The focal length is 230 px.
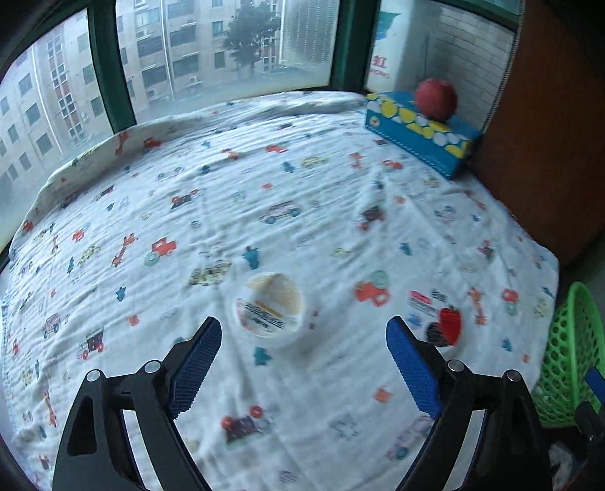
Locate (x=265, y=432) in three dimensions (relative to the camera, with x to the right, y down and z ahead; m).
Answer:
(-0.029, 0.141, 0.146)

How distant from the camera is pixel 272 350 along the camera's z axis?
189mm

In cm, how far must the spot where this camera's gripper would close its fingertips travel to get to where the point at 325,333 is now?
8.0

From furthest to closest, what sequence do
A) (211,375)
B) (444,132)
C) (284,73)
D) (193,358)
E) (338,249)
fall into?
(284,73)
(444,132)
(338,249)
(211,375)
(193,358)

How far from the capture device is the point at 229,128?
1.342 feet

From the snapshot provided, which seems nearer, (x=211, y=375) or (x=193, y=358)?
(x=193, y=358)

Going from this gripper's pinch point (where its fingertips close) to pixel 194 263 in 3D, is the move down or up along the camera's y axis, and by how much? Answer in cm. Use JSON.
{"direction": "up", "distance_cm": 2.8}

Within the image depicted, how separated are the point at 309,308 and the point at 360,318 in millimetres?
50

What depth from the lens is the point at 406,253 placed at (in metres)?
0.252

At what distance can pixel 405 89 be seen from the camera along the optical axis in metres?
0.679

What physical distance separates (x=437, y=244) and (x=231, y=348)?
0.265 meters

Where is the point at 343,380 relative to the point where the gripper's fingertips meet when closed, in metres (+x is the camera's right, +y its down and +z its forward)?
(0.035, 0.070, 0.045)

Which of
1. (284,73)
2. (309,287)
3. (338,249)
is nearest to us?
(309,287)

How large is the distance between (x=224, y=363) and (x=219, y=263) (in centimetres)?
10.4

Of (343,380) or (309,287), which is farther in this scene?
(309,287)

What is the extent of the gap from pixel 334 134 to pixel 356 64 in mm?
364

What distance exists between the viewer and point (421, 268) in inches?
9.54

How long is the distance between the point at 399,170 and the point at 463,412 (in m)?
0.375

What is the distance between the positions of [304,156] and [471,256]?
11.54 inches

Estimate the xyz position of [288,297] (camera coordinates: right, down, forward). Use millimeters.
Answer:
(-11, 33, 188)

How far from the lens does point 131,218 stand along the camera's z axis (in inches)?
10.48

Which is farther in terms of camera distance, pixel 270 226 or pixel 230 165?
pixel 230 165

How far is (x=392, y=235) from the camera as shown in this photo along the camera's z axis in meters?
0.267

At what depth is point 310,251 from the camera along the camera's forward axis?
9.79 inches

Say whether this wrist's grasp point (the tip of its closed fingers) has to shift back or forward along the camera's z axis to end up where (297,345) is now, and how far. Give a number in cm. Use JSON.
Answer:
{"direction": "forward", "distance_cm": 6.2}

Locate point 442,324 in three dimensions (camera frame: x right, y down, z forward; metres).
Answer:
(0.134, 0.064, 0.187)

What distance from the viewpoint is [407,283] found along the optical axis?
231 mm
